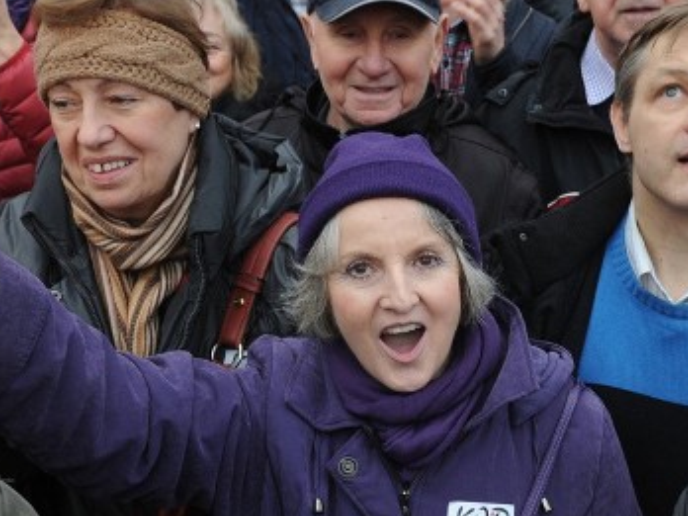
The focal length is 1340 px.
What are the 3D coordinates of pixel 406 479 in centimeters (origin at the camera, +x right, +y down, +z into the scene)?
(12, 41, 247)

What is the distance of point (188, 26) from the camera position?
10.4 ft

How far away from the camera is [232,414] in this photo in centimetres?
250

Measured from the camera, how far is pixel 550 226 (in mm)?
3177

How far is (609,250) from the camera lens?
3187 millimetres

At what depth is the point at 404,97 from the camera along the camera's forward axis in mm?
3815

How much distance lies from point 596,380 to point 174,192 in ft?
3.41

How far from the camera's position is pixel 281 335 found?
297 cm

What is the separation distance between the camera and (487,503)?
2.44 meters

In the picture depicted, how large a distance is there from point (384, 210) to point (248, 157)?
66 centimetres

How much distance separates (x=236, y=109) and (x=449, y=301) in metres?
2.11

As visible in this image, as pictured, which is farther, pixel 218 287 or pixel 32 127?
pixel 32 127

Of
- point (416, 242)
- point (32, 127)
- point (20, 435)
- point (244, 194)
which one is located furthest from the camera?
point (32, 127)

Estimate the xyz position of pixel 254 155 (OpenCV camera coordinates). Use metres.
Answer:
(-0.21, -0.24, 3.20)

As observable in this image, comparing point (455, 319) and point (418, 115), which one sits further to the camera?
point (418, 115)

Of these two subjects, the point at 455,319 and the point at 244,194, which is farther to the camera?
the point at 244,194

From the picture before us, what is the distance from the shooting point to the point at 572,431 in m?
2.54

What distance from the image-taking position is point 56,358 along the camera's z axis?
216 centimetres

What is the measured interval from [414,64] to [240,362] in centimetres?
128

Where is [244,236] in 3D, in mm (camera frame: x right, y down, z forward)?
(-219, -46, 3012)

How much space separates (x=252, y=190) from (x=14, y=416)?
1061mm

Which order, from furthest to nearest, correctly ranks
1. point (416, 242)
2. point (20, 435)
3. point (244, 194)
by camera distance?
point (244, 194) → point (416, 242) → point (20, 435)

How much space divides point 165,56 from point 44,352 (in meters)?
1.11
